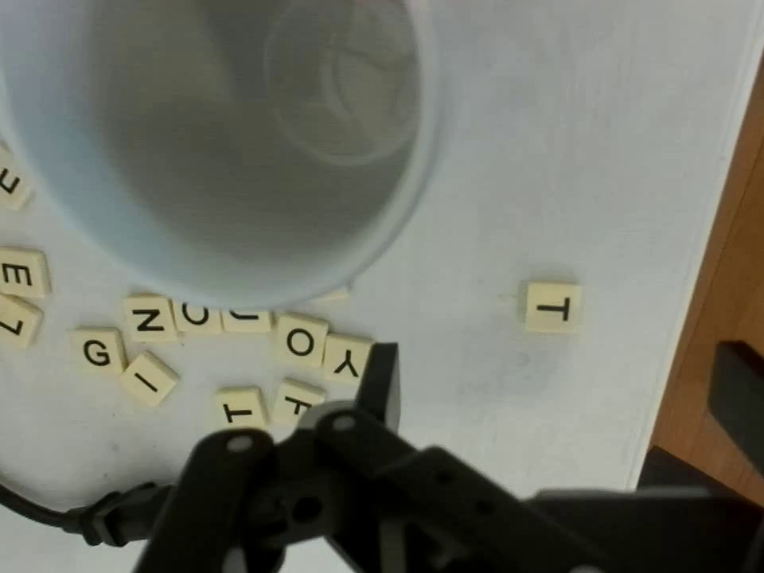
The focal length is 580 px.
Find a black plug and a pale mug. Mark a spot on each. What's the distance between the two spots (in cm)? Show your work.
Black plug: pixel (115, 516), depth ≈ 24.2 cm
Pale mug: pixel (215, 159), depth ≈ 15.9 cm
Offset across the image ≈ 14.9 cm
Depth offset = 24.2 − 15.9 = 8.3 cm
Distance = √(offset across the image² + depth offset²) = √(14.9² + 8.3²) = 17.1 cm
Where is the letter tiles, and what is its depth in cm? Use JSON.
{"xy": [150, 320], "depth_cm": 23.1}
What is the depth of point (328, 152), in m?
0.195
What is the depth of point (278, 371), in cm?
23.5
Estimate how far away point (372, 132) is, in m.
0.194
